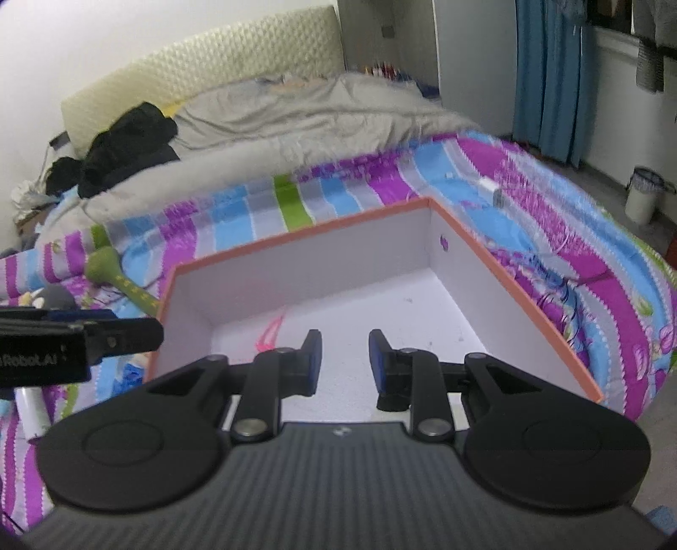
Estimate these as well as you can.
Looking at this photo, what's the depth of point (x=420, y=260)?
a) 100.6 in b) 55.6 in c) 16.9 in d) 30.7 in
=> c)
How far from the camera would you say point (x=136, y=292) is?
a) 18.4 in b) 35.5 in c) 9.5 in
=> a)
Length of the straight line joining point (x=150, y=162) and point (x=450, y=75)?
a) 25.8 in b) 103.7 in c) 41.1 in d) 65.3 in
=> d)
